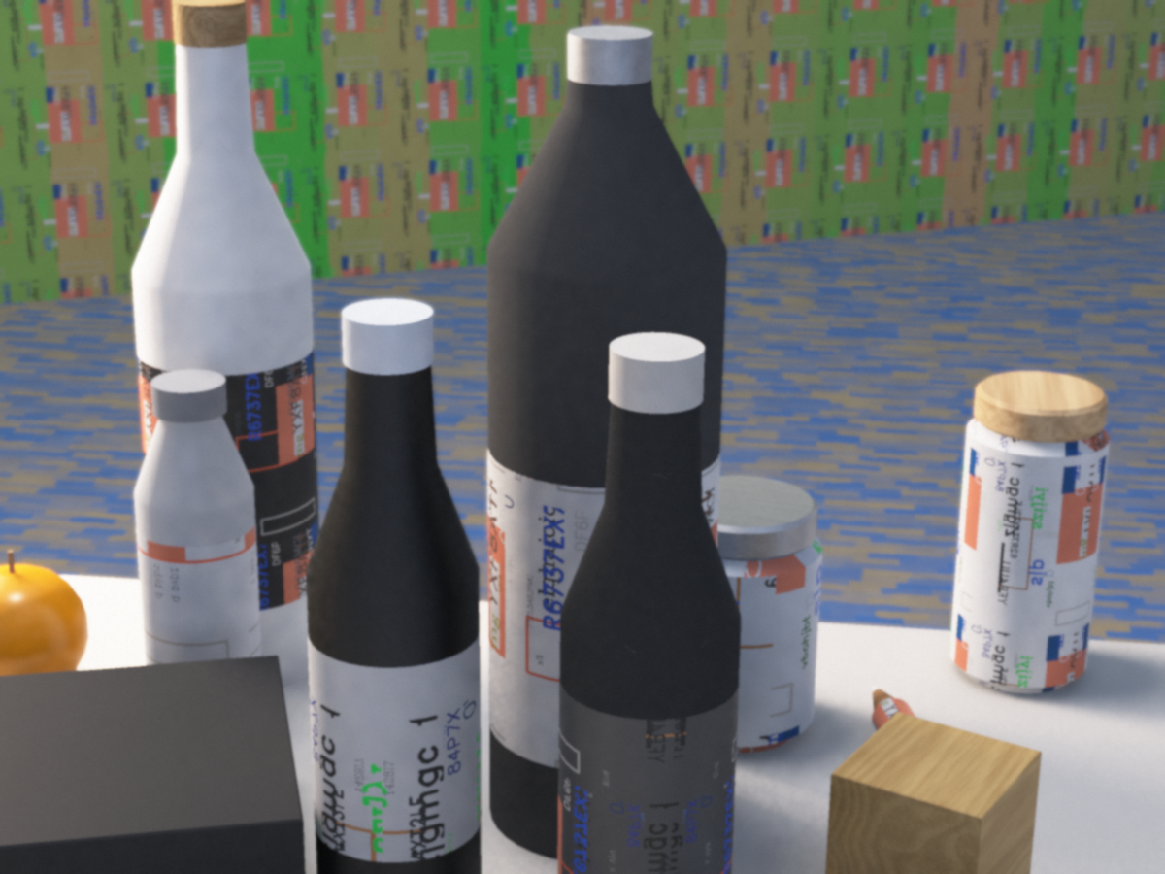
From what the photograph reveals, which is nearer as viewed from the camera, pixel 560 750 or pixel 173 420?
pixel 560 750

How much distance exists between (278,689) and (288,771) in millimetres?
67

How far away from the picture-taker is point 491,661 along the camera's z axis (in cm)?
82.5

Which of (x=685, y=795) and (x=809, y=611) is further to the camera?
(x=809, y=611)

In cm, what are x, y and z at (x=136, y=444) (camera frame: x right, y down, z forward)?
(-65.1, 1.1, 311.0)

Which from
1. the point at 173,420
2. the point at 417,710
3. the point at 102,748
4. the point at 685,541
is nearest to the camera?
the point at 685,541

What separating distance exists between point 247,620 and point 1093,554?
1.219ft

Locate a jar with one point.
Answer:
(1029, 531)

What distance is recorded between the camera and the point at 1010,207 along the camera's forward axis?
439.8 cm

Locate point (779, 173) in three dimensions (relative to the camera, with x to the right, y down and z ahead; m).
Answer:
(0.387, -0.519, 4.198)

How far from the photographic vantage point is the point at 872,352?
11.707ft

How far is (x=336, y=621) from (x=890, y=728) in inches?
8.71

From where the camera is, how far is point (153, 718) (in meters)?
0.81

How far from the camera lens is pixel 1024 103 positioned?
14.202ft

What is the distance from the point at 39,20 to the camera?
3.64m

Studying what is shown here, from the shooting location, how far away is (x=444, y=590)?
71.6 cm

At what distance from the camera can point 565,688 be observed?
0.70 metres

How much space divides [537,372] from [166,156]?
3.15 meters
